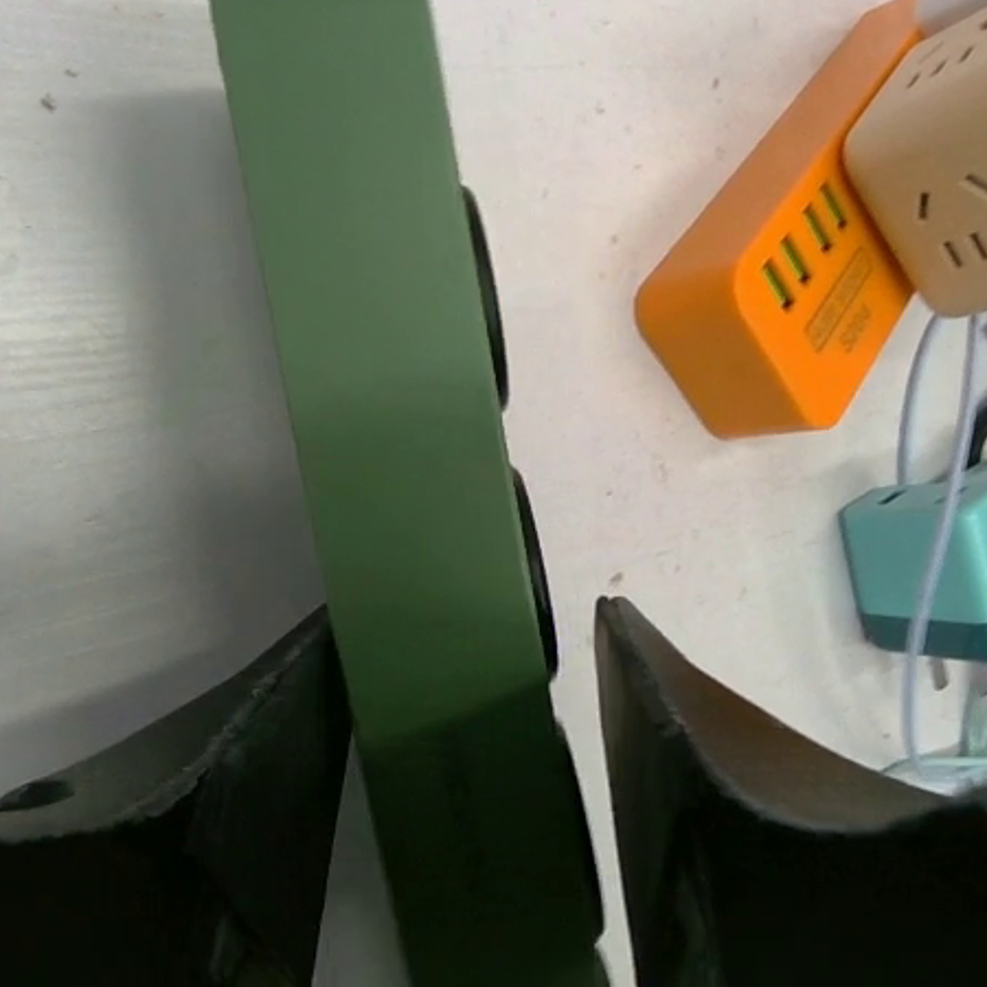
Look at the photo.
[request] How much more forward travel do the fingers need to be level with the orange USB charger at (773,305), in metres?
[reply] around 0.073 metres
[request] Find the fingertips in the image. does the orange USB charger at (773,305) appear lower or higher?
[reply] higher
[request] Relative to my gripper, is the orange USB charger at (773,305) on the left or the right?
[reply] right
